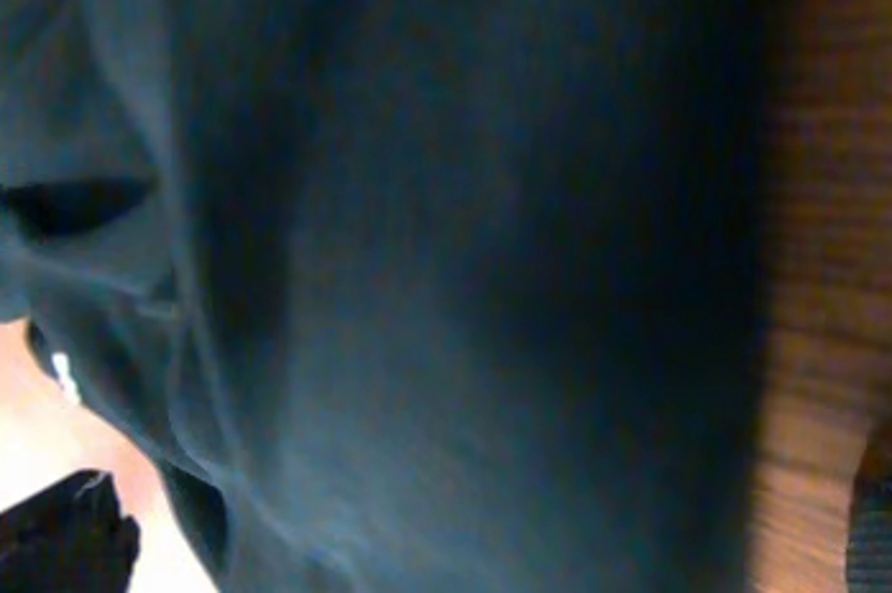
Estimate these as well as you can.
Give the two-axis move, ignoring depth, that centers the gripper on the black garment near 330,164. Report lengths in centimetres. Left: 2.4cm and up: 2.6cm.
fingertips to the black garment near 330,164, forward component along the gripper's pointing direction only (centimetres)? About 4.3cm.
